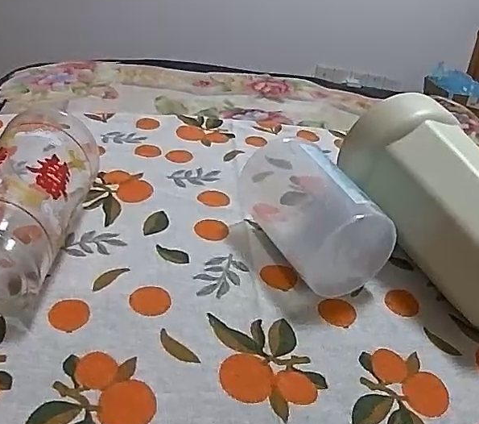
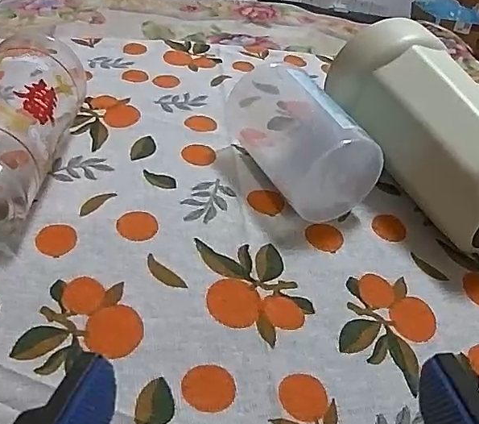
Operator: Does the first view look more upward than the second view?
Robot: yes
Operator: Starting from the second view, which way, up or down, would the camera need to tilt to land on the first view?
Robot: up
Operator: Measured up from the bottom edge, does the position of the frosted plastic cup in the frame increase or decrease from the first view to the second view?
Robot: increase
